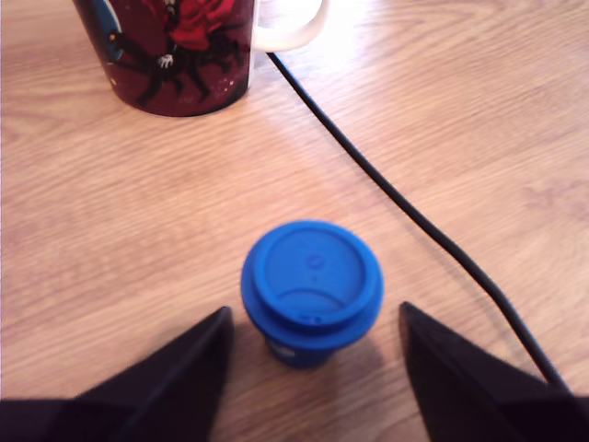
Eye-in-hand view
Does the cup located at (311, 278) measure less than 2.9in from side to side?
yes
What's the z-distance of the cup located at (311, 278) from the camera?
The depth is 101mm.
